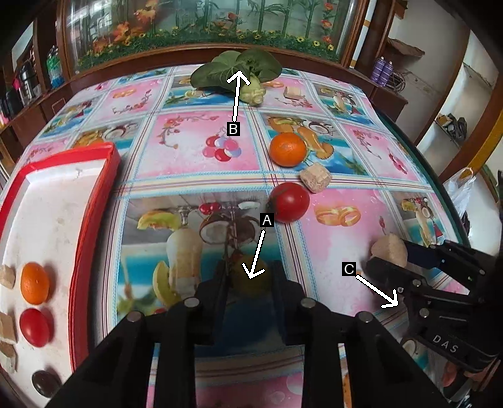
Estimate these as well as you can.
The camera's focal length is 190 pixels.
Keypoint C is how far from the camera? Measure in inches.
4.8 inches or so.
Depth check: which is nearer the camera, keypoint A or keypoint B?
Keypoint A, by the look of it.
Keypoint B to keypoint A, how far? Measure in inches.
Somewhere around 10.5 inches.
